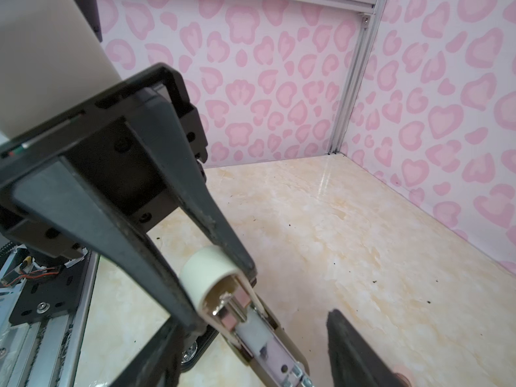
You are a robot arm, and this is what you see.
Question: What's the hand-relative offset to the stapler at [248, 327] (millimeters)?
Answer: 2 mm to the left, 25 mm down and 15 mm forward in the hand's frame.

